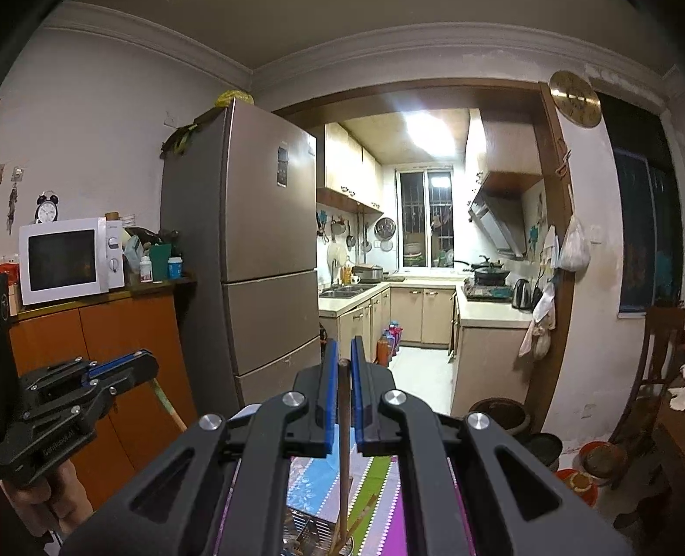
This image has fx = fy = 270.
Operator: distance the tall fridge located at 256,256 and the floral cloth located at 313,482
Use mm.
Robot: Approx. 776 mm.
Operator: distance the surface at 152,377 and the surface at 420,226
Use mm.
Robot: Approx. 3581 mm.
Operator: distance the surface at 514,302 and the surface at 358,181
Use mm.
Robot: Approx. 1820 mm.
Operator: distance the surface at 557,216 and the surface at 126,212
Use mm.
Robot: Approx. 2140 mm.
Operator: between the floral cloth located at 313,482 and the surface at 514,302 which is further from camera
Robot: The surface at 514,302.
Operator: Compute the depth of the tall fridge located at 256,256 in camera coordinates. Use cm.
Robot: Approx. 96.3 cm.
